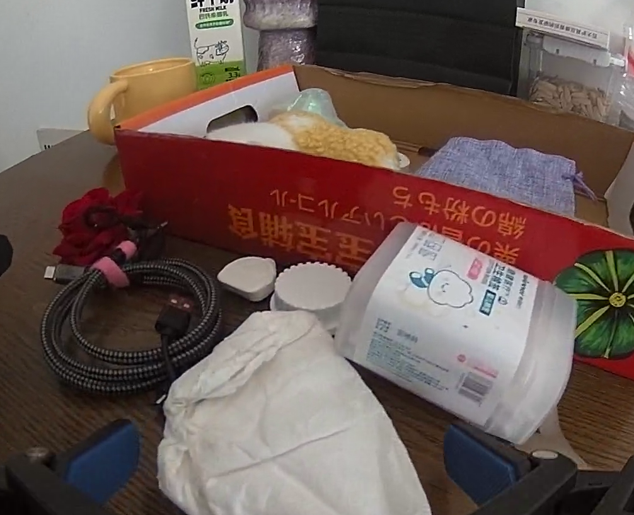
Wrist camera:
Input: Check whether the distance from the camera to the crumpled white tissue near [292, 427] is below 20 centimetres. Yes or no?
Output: Yes
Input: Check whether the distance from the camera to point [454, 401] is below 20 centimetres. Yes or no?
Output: Yes
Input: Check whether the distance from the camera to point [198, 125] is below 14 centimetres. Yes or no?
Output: No
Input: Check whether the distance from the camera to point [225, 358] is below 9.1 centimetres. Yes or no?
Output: No
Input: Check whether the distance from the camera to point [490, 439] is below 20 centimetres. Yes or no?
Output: Yes
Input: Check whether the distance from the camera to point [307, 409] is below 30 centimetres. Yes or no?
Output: Yes
